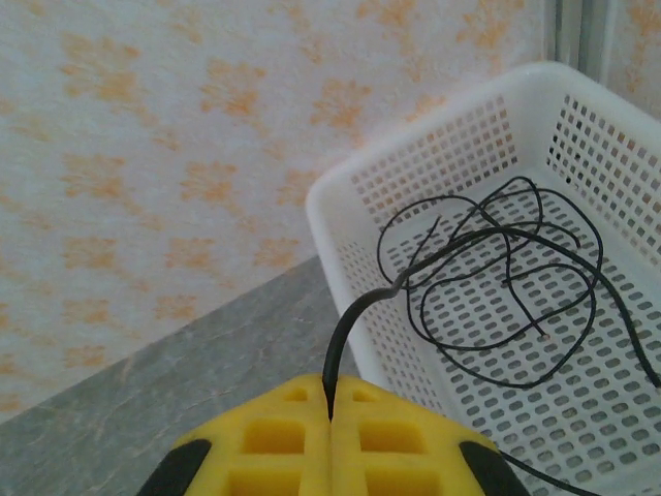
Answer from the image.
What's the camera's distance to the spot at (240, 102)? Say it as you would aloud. thirty-three centimetres
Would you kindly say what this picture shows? The picture shows a yellow gripper holding a black cable beside a white perforated basket with tangled black cable inside.
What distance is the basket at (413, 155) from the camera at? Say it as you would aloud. forty centimetres
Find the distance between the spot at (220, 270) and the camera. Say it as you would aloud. forty-seven centimetres
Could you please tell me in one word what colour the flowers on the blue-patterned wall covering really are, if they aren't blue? Orange
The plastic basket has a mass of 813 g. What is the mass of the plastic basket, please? 813 g
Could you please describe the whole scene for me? A yellow gripper holds a black cable at the bottom of the view, with more thin black cable lying tangled in a white perforated plastic basket. The basket rests on a grey surface. Behind it is a pale wall covering with an orange floral pattern.
